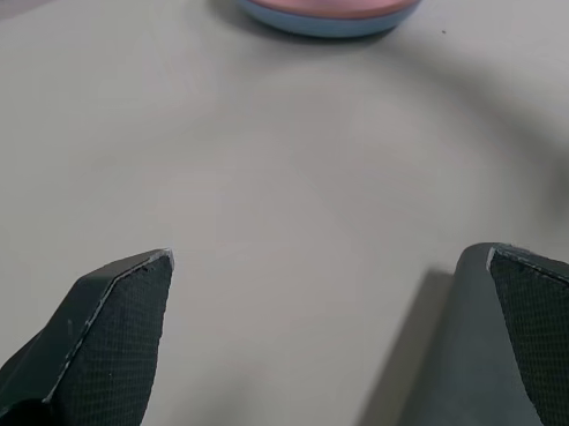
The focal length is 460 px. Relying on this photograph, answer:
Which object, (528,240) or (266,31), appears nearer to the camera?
(528,240)

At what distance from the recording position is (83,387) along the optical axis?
0.201ft

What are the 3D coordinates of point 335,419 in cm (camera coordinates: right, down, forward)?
(2.0, 8.0, 17.3)

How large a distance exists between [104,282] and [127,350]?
0.47 inches

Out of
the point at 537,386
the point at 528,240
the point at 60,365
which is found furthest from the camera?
the point at 528,240

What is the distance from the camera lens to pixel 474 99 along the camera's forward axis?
338 millimetres

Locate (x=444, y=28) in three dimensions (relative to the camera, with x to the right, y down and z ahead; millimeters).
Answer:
(148, -171, 420)

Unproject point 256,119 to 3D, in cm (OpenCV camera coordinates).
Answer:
(-1.9, -6.4, 31.4)

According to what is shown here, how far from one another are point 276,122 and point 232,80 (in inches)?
2.56

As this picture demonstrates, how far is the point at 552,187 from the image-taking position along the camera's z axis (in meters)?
0.275

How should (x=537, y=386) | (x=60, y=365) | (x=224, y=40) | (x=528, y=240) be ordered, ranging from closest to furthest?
(x=60, y=365) → (x=537, y=386) → (x=528, y=240) → (x=224, y=40)

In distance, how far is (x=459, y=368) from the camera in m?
0.161

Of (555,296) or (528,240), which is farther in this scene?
(528,240)

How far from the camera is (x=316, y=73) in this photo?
0.359 metres

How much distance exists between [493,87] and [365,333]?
24.8 centimetres

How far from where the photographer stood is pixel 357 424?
0.172 meters

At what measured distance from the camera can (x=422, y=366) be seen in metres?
0.189

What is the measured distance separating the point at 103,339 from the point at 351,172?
0.225 metres

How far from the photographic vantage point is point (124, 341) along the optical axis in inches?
2.91

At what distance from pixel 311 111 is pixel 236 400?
21.2 centimetres

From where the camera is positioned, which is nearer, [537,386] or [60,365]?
[60,365]

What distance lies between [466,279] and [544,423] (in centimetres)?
12.2

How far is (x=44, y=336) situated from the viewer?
2.50 inches
